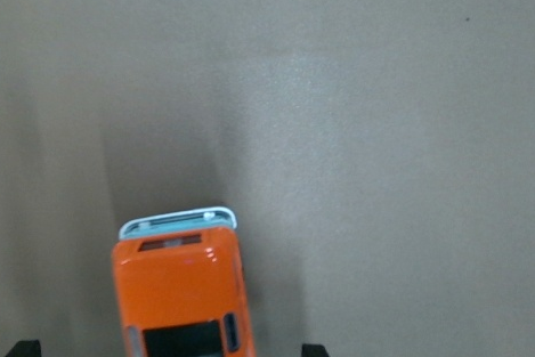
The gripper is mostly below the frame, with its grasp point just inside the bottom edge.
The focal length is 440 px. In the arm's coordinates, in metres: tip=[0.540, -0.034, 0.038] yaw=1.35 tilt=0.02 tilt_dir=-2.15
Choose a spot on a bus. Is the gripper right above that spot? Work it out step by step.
Bus: pixel (185, 342)
Where the gripper would land: (175, 355)
Offset right in the picture ≈ 0.005 m
Offset up in the picture ≈ 0.011 m
Picture right, in the arm's axes = (cos(yaw), sin(yaw)) = (cos(1.35), sin(1.35)) = (0.219, 0.976)
Picture up, in the arm's axes = (-sin(yaw), cos(yaw)) = (-0.976, 0.219)
Move = offset right * picture right + offset up * picture up = 0.005 * (0.219, 0.976) + 0.011 * (-0.976, 0.219) = (-0.010, 0.007) m
Goal = tip + move = (0.540, -0.034) + (-0.010, 0.007) = (0.530, -0.027) m
Distance to move = sqrt((-0.010)^2 + 0.007^2) = 0.012 m
Lined up (within 0.02 m)? 0.012 < 0.02, so yes
